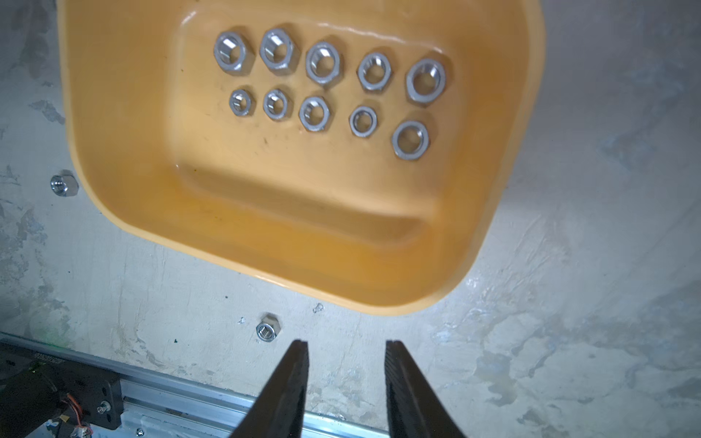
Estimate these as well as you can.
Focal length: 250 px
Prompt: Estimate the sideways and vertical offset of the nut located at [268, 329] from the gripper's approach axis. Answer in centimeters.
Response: Left by 7.3 cm, down by 10.1 cm.

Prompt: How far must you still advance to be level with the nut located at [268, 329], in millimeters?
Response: 98 mm.

